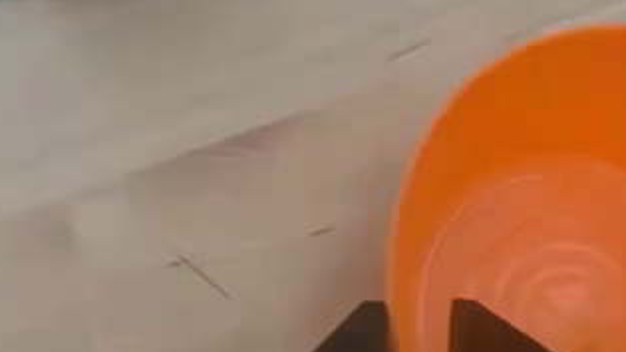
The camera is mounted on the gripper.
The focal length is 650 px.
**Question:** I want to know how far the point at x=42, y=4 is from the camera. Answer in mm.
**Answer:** I'd say 167 millimeters.

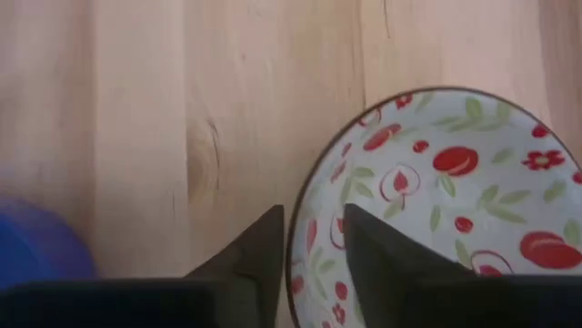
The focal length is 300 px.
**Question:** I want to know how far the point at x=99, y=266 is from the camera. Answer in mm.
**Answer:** I'd say 135 millimeters.

